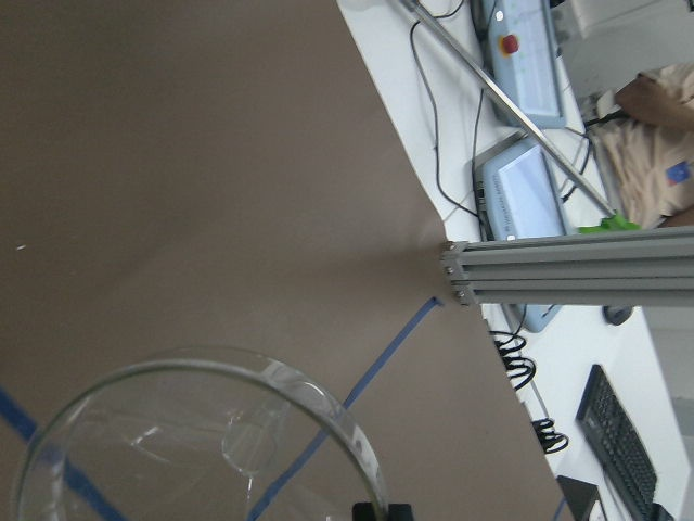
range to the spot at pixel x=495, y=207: 29.9 inches
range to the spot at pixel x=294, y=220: 16.5 inches
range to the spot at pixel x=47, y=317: 11.4 inches
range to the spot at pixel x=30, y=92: 11.5 inches
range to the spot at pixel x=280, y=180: 16.2 inches
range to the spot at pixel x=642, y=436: 45.4 inches
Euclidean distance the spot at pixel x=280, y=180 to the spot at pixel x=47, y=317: 7.7 inches
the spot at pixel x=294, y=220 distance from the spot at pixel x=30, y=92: 7.8 inches
